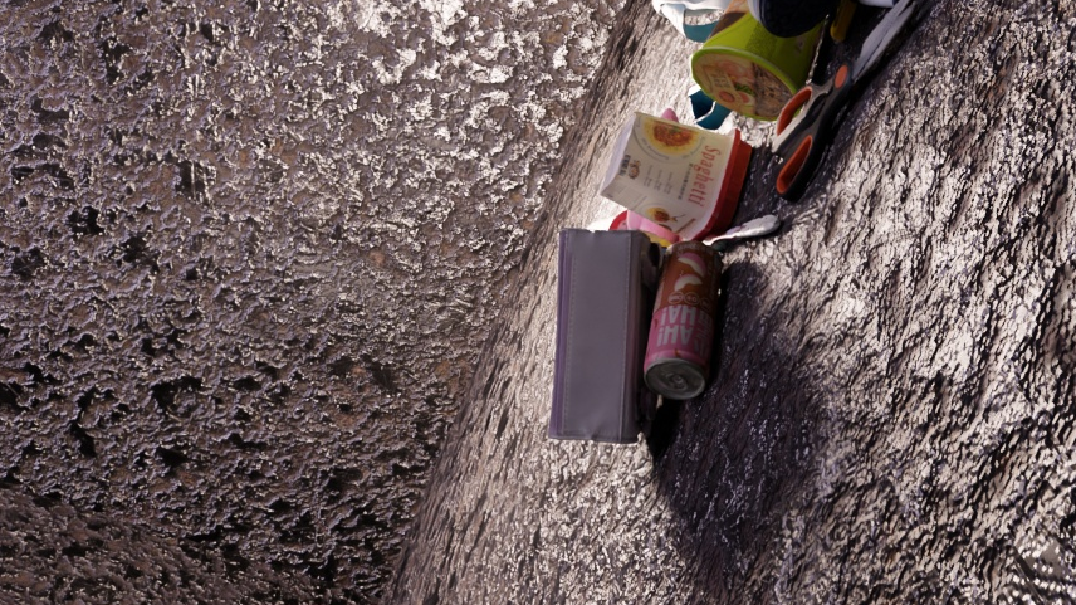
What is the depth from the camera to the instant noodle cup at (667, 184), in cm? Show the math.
Opposite edges: (610, 159), (741, 193)
True size parallel to the image plane ≈ 13.8 cm
Size in the image = √((741 - 610)² + (193 - 159)²) = 135 px
Focal length ≈ 1150 px
Distance from the camera = focal length · true size / size in the image = 1150 · 13.8 / 135 = 117.6 cm
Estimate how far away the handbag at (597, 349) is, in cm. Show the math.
Opposite edges: (611, 230), (598, 442)
True size parallel to the image plane ≈ 20.5 cm
Size in the image = √((611 - 598)² + (442 - 230)²) = 212 px
Distance from the camera = focal length · true size / size in the image = 1150 · 20.5 / 212 = 111.2 cm
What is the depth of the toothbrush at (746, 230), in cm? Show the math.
Opposite edges: (704, 244), (780, 221)
True size parallel to the image plane ≈ 7.3 cm
Size in the image = √((780 - 704)² + (244 - 221)²) = 79 px
Distance from the camera = focal length · true size / size in the image = 1150 · 7.3 / 79 = 106.3 cm
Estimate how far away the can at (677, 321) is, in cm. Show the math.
Opposite edges: (697, 241), (671, 399)
True size parallel to the image plane ≈ 14.5 cm
Size in the image = √((697 - 671)² + (399 - 241)²) = 160 px
Distance from the camera = focal length · true size / size in the image = 1150 · 14.5 / 160 = 104.2 cm
